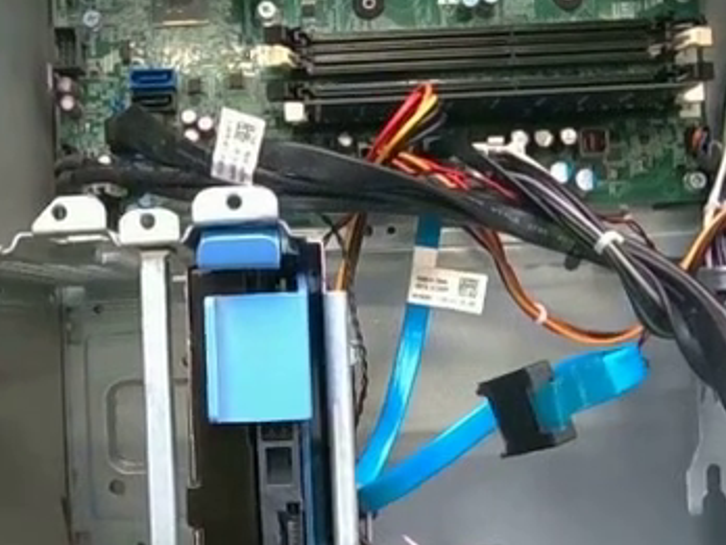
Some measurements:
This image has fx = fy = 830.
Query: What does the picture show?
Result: It shows the inside of a computer case, with a green circuit board at the top, bundles of cables, flat blue cabling and a bay with blue parts.
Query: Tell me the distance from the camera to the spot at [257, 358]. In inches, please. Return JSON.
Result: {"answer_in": 6.6}
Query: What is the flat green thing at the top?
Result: It is a circuit board.
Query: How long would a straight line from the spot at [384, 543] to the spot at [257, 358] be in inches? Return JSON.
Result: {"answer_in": 7.1}
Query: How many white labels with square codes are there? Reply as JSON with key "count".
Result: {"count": 2}
